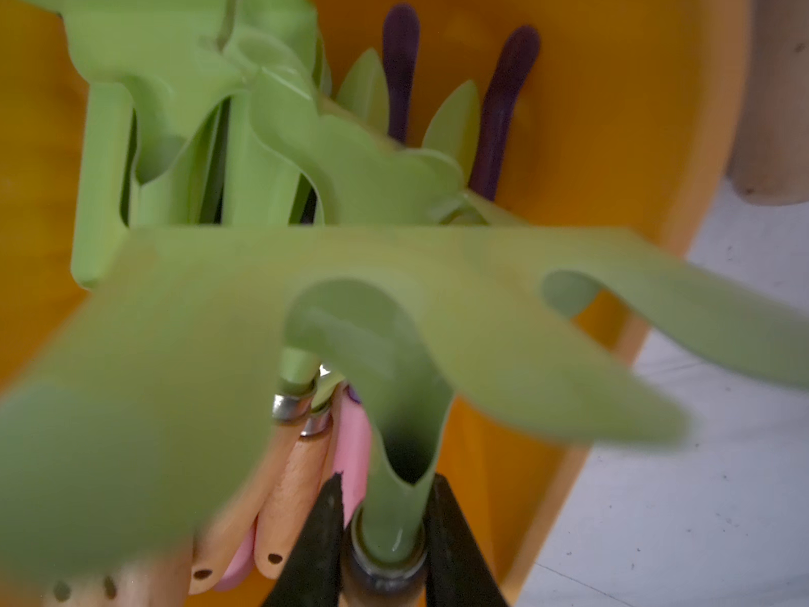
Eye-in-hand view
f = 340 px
Describe the move, relative to the hand, that would put the fingertips at the pale wooden handle at pixel (791, 154). Use a full sentence.
To land the fingertips on the pale wooden handle at pixel (791, 154), translate the gripper 4.2 in to the right, 3.1 in up and 1.4 in forward.

